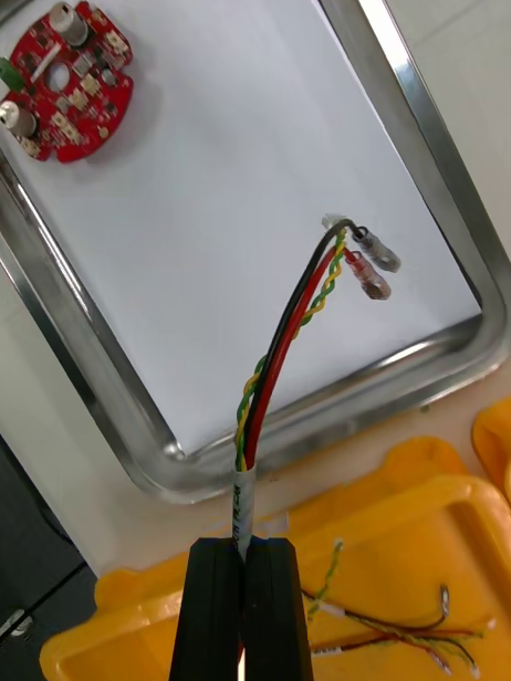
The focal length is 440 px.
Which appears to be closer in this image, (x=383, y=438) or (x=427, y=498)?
(x=427, y=498)

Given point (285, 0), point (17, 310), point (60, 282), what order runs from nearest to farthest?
point (285, 0) < point (60, 282) < point (17, 310)

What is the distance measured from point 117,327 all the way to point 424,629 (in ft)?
0.99

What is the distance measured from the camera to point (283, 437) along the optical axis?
27.8cm

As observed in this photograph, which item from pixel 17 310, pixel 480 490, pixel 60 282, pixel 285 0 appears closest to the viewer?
pixel 480 490

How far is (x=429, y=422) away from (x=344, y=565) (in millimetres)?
120

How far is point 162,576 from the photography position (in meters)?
0.32

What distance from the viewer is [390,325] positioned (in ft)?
0.89

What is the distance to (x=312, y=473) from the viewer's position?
30.3 centimetres

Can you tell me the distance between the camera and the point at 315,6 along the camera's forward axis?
24.1cm

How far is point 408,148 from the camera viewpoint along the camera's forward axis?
0.802ft

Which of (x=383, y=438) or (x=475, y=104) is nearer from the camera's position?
(x=475, y=104)

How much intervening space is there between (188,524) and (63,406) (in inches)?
5.03

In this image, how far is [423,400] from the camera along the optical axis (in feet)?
0.82

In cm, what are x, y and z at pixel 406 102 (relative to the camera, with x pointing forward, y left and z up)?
(22.4, -7.8, 12.3)

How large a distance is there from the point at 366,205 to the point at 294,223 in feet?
0.14

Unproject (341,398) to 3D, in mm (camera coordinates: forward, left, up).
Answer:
(277, -54, -37)

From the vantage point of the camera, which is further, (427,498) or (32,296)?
(32,296)

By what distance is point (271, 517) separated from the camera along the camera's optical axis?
0.31 metres

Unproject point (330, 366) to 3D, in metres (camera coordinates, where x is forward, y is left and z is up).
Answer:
(0.282, -0.048, -0.017)

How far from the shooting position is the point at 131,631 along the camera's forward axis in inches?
10.54

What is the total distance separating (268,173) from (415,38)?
0.11 meters

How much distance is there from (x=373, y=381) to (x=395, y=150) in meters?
0.14
